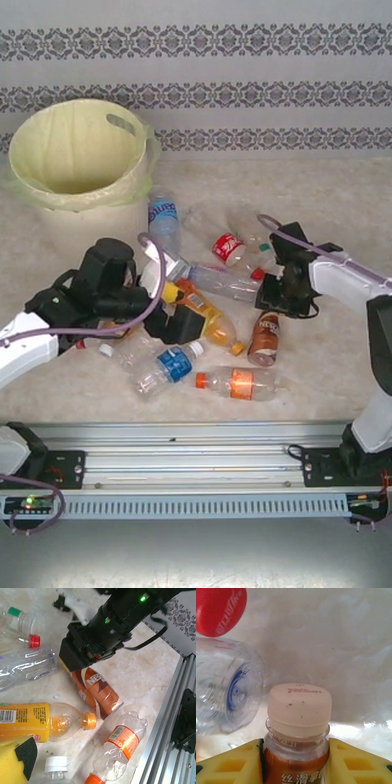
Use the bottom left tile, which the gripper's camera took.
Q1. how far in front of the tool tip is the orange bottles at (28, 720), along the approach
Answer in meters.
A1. approximately 0.107 meters

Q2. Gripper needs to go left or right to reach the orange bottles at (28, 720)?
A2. left

